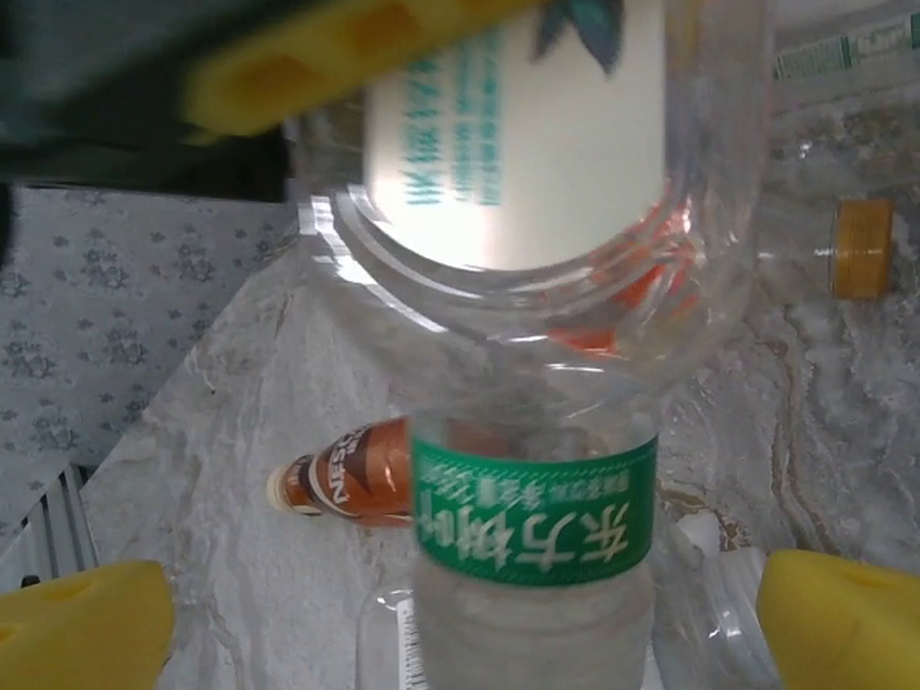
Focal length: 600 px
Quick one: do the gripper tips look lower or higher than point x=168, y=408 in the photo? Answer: Lower
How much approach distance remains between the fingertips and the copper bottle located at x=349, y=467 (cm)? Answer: 17.6
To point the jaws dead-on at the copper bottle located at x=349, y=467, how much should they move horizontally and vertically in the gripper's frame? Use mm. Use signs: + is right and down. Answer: [-54, 104]
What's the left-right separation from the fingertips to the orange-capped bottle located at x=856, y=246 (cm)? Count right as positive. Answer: 15.3
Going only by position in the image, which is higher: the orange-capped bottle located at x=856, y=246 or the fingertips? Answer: The orange-capped bottle located at x=856, y=246
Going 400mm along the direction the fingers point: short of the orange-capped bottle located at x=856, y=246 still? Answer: No
